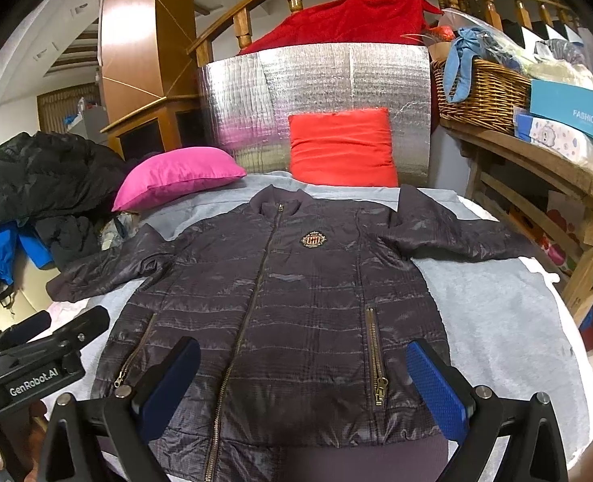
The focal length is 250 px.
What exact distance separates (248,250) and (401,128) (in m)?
0.83

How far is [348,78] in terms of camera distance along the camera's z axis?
842mm

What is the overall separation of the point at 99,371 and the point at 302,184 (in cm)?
70.9

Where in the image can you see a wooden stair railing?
[242,25]

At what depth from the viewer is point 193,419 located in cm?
19.8

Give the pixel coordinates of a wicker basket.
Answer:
(482, 88)

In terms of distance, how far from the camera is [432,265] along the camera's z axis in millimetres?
390

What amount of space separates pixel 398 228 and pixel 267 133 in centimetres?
83.8

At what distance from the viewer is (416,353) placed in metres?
0.09

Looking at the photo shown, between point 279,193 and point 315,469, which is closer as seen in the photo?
point 315,469

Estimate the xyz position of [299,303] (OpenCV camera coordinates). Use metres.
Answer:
(0.004, 0.087, 0.341)

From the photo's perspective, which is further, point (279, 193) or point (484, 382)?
point (279, 193)

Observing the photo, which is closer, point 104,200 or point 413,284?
point 413,284

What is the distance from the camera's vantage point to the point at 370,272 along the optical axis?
376mm

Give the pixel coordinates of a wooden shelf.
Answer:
[538, 158]

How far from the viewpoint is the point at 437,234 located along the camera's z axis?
0.36 metres

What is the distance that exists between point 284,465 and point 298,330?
0.17 m

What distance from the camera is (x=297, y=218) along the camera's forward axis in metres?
0.57

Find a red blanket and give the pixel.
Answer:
[345, 17]

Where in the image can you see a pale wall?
(6, 118)

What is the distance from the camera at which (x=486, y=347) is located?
237 mm

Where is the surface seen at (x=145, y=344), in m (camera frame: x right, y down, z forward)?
(-0.232, 0.150, 0.302)
